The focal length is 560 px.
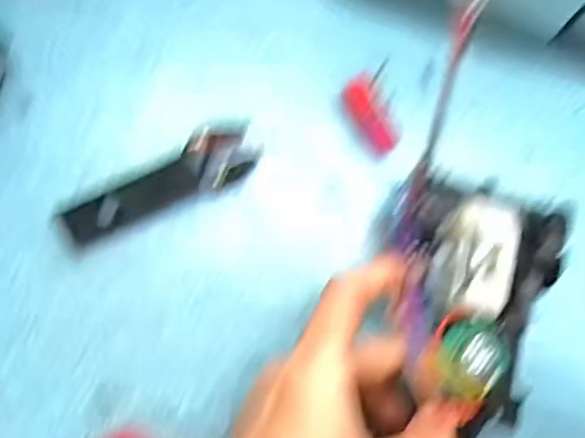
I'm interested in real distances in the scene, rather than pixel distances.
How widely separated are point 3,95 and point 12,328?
0.10m

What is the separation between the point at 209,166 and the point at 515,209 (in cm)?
13.9

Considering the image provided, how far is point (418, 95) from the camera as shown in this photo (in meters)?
0.29

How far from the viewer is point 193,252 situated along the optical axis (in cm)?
25.8

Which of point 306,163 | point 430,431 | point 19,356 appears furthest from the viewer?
point 306,163

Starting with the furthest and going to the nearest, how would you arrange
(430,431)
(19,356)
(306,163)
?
(306,163), (19,356), (430,431)

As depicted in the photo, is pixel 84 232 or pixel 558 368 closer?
pixel 84 232

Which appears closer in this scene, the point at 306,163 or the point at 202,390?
the point at 202,390

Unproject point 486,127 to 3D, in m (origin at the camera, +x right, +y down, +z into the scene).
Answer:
(0.101, -0.047, 0.293)

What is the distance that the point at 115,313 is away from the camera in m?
0.25

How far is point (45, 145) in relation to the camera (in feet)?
0.84

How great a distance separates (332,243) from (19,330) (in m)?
0.14

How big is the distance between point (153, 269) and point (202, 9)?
133mm

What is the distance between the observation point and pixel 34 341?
0.793ft

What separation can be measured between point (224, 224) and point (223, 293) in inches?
1.26

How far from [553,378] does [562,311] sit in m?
0.03

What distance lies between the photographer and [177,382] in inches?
9.63

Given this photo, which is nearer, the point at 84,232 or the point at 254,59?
the point at 84,232

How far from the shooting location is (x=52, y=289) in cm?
24.7

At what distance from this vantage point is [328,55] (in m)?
0.29

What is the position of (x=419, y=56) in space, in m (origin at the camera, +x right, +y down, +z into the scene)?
(0.066, -0.084, 0.293)

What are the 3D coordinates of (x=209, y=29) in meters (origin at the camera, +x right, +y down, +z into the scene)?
(-0.041, -0.095, 0.282)

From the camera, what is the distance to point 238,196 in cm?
26.4
